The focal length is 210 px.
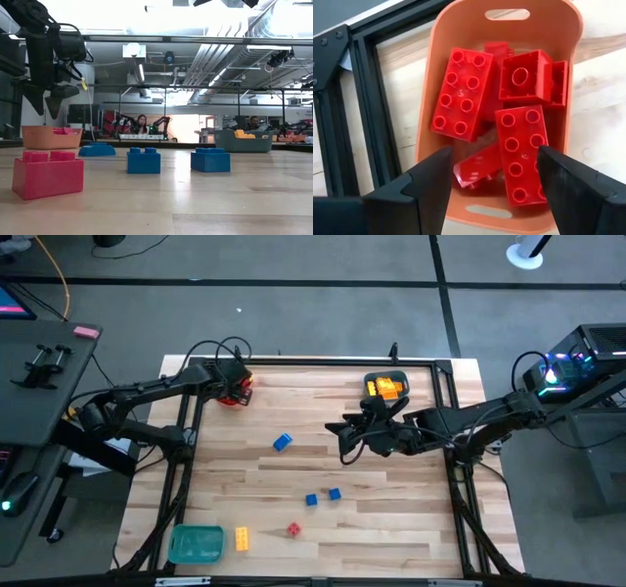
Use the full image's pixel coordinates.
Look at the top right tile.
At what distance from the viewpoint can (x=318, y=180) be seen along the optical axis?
24.1 cm

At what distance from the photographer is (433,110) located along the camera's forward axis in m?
0.161

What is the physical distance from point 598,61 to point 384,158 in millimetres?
216

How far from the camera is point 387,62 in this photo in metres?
0.239

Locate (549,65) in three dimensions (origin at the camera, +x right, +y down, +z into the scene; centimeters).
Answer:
(5.6, -3.7, 14.6)

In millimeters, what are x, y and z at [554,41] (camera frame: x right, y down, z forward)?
(68, -61, 166)

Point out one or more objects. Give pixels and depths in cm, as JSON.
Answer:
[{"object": "orange tray", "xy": [439, 71], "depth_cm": 16.6}]

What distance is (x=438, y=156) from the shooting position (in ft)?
0.295

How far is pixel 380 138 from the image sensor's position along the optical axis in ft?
0.692

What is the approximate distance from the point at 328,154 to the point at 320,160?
25 millimetres

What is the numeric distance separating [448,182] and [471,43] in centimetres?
13.3

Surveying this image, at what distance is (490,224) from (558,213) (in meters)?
0.060

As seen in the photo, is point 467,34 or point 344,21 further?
point 344,21

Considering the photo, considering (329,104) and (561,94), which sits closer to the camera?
(561,94)

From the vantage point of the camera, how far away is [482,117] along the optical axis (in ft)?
0.515

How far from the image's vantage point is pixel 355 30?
23.5cm

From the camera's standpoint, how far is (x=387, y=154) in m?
0.210

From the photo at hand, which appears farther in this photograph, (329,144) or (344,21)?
(344,21)
